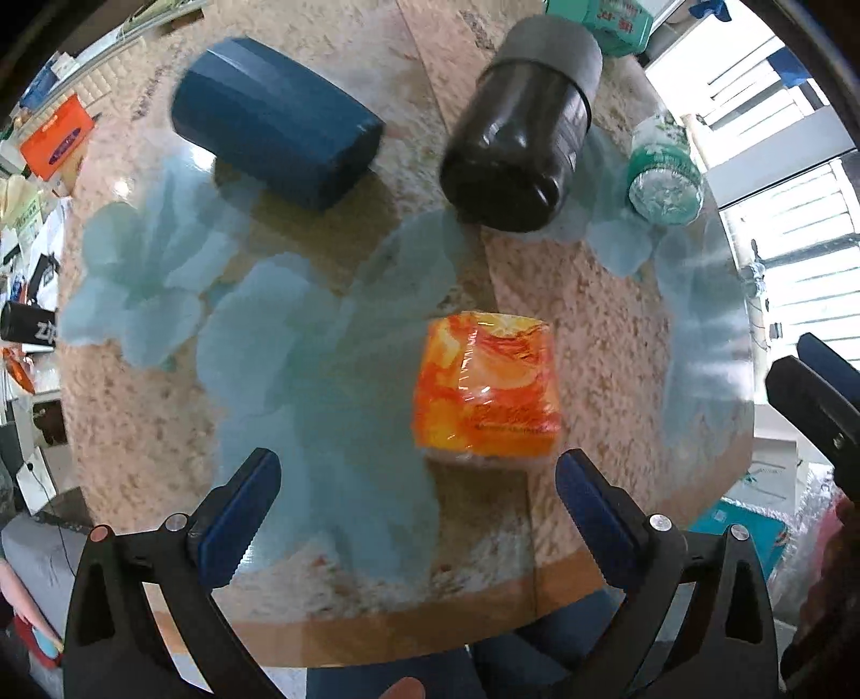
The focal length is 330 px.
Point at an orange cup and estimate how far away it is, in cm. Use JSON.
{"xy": [487, 390], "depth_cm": 12.0}
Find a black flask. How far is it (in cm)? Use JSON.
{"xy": [522, 135], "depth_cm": 12.0}
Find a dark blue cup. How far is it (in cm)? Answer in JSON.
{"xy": [280, 124], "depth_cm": 11.2}
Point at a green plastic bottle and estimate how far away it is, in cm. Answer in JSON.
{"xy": [664, 178], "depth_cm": 16.0}
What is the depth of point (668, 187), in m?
0.163
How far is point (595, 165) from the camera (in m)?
0.204
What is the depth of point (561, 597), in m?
0.187
